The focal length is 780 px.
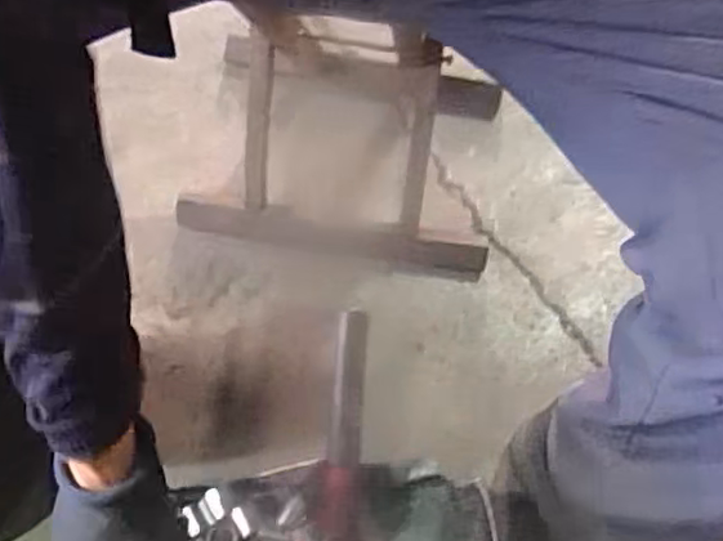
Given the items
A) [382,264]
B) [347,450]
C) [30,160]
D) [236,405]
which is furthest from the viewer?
[382,264]

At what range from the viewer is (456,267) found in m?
0.82

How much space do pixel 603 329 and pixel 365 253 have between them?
0.844ft

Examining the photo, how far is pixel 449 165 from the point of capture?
0.89 m

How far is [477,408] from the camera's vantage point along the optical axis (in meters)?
0.74

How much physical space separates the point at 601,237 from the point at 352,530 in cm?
42.5

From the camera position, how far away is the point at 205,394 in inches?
29.64

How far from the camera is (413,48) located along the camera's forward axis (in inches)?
28.83

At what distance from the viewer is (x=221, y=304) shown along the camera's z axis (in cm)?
78.3

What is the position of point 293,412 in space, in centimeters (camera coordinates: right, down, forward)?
(-6.3, 13.3, 71.4)

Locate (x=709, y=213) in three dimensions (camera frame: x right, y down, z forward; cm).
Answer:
(14.5, -2.3, 33.1)

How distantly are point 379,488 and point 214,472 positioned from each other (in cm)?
14.3

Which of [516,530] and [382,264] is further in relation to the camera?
[382,264]

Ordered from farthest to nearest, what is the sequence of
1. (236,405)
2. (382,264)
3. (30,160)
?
(382,264) → (236,405) → (30,160)

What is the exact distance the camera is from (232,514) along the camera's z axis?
65.1 cm

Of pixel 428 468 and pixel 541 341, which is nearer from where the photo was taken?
pixel 428 468

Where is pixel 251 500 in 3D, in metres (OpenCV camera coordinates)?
(-0.094, 0.199, 0.659)

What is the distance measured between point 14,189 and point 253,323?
1.354 feet

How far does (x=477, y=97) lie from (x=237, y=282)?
36.7 centimetres

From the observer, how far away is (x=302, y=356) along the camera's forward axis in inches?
29.75

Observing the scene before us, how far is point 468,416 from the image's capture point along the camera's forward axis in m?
0.74

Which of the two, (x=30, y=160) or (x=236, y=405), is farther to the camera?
(x=236, y=405)

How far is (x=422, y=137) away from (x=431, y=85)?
5.2 cm
